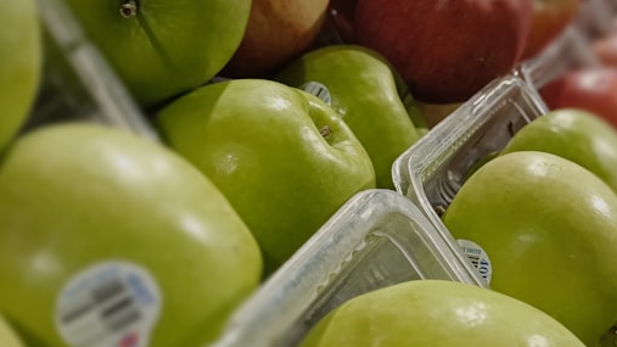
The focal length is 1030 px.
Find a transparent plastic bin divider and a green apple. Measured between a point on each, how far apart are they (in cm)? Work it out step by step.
Transparent plastic bin divider: pixel (463, 149), depth ~ 44.4 cm
Green apple: pixel (102, 261), depth ~ 24.5 cm
Offset across the image ~ 10.3 cm
Depth offset = 44.4 - 24.5 = 19.9 cm
Total distance = sqrt(offset across the image**2 + depth offset**2) = sqrt(10.3**2 + 19.9**2) = 22.4 cm
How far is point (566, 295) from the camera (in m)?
0.36
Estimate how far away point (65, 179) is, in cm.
24.9
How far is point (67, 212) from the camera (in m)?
0.25
